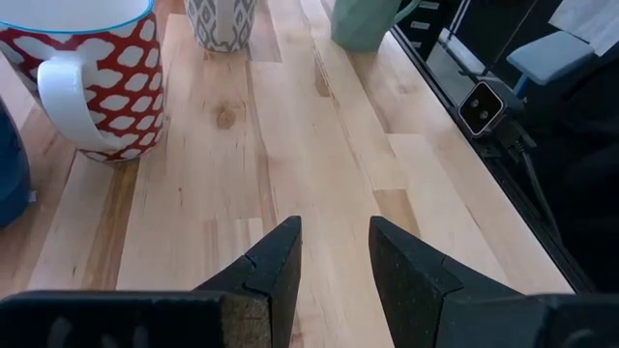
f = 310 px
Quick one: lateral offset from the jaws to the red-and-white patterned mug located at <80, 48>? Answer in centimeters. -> Left 12.8 centimeters.
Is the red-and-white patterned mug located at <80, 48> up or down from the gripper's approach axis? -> Up.
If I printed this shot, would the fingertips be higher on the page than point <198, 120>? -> No.
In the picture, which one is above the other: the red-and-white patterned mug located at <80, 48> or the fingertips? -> The red-and-white patterned mug located at <80, 48>.
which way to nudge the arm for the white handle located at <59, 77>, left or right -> Left.
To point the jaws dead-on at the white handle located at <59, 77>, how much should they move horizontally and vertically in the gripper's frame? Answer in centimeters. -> Left 13.1 centimeters; up 4.9 centimeters.
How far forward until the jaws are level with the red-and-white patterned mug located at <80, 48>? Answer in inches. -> 2.9 inches.
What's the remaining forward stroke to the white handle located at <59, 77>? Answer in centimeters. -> 5.9 centimeters.
